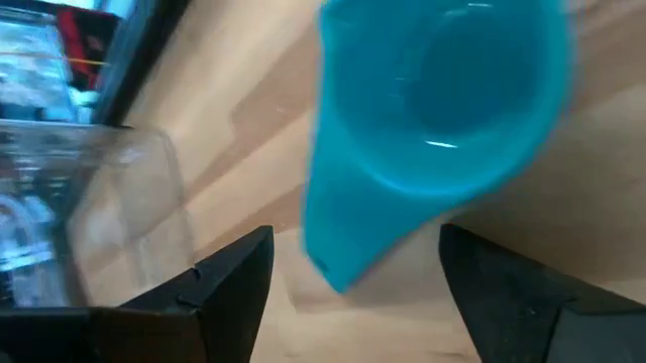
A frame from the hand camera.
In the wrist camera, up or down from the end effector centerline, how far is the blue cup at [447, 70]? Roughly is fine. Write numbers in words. Up: five centimetres
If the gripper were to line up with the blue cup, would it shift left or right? Right
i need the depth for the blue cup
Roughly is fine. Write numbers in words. Nine centimetres
